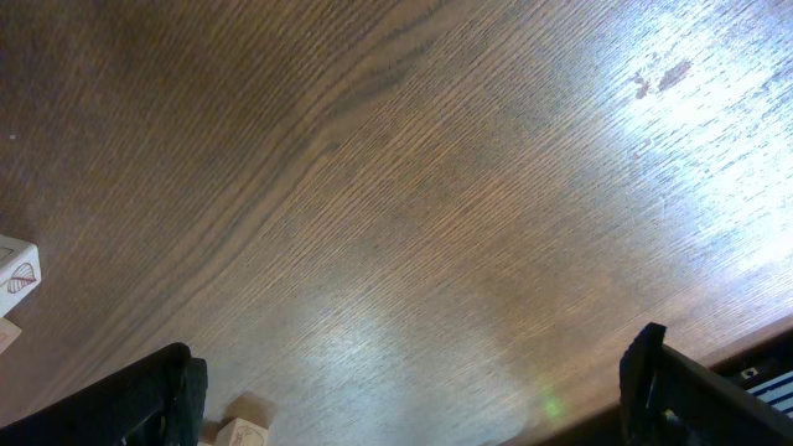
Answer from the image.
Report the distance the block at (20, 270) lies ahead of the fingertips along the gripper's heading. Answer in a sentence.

Along the gripper's pointing direction, the block at (20, 270) lies ahead of the fingertips by 11.1 centimeters.

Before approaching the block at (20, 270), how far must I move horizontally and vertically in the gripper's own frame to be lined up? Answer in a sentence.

The alignment correction needed for the block at (20, 270) in the tool frame is 20.1 centimeters left and 4.2 centimeters down.

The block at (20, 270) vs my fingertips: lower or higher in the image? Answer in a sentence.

The block at (20, 270) is higher in the image.

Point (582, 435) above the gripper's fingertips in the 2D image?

No.

